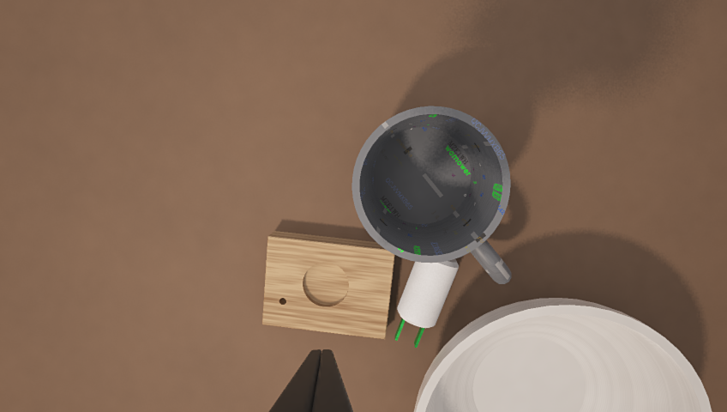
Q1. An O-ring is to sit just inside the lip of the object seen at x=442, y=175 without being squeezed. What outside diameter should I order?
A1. 67 mm

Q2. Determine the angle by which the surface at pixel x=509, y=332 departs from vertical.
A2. 56°

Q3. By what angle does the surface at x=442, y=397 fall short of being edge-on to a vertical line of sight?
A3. 45°

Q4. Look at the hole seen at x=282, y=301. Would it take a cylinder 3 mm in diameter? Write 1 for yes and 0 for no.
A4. 1

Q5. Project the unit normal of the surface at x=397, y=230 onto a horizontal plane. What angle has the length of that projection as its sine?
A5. 85°

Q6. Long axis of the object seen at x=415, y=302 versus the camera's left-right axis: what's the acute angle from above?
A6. 70°

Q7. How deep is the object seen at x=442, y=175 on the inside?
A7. 56 mm

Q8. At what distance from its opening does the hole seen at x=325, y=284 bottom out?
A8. 4 mm

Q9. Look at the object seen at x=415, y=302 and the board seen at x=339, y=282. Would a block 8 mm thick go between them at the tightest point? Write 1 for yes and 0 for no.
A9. 0

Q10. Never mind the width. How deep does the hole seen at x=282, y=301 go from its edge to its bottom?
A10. 5 mm

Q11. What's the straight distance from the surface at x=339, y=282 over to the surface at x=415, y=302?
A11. 48 mm

